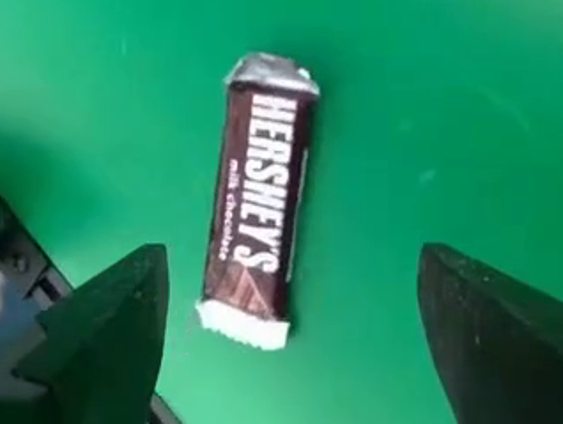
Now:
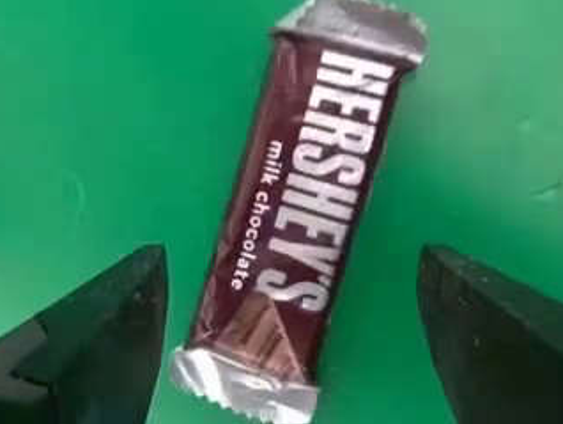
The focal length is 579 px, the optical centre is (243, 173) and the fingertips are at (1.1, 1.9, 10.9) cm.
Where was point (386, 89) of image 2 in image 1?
[295, 117]
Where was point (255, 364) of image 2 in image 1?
[242, 309]
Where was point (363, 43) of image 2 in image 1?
[276, 86]
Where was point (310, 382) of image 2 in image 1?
[280, 318]
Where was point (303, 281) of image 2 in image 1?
[261, 252]
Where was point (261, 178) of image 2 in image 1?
[228, 185]
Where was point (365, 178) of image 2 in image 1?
[291, 178]
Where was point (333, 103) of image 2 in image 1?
[264, 130]
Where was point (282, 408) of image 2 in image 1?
[264, 338]
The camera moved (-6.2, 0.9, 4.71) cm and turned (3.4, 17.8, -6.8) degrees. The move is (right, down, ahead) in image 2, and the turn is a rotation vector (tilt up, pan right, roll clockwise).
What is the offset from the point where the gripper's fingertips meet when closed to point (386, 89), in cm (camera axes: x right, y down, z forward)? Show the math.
Match in image 1: (295, 117)
Lens distortion: small
With the camera's turn undone = (295, 117) rotated by (-3.4, -17.8, 6.8) degrees = (118, 147)
Parallax in x = 118 - 386 = -268 px
Pixels from centre = 118 - 243 = -125 px
Depth = (focal length * move right - pixels from centre * move ahead) / parallax = (579 * (-6.2) - (-125) * 4.71) / (-268) = (-3589.8 - (-588.75)) / (-268) = -3001.05 / (-268) = 11.2 cm
Right of the camera = (x - centre x) * depth / focal length = (386 - 243) * 11.2 / 579 = 2.8 cm
Down from the camera = (y - centre y) * depth / focal length = (89 - 173) * 11.2 / 579 = -1.6 cm
From the fingertips = (right, down, depth) - fingertips = (2.8, -1.6, 11.2) - (1.1, 1.9, 10.9) = (1.7, -3.5, 0.3) cm
Would closing now pinch that exact spot? no
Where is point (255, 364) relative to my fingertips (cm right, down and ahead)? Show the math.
Match in image 1: (242, 309)
Lens distortion: small
With the camera's turn undone = (242, 309) rotated by (-3.4, -17.8, 6.8) degrees = (35, 342)
Parallax in x = 35 - 255 = -220 px
Pixels from centre = 35 - 243 = -208 px
Depth = (focal length * move right - pixels from centre * move ahead) / parallax = (579 * (-6.2) - (-208) * 4.71) / (-220) = (-3589.8 - (-979.68)) / (-220) = -2610.12 / (-220) = 11.9 cm
Right of the camera = (x - centre x) * depth / focal length = (255 - 243) * 11.9 / 579 = 0.2 cm
Down from the camera = (y - centre y) * depth / focal length = (364 - 173) * 11.9 / 579 = 3.9 cm
From the fingertips = (right, down, depth) - fingertips = (0.2, 3.9, 11.9) - (1.1, 1.9, 10.9) = (-0.9, 2.0, 1.0) cm
Would closing now pinch that exact spot? no
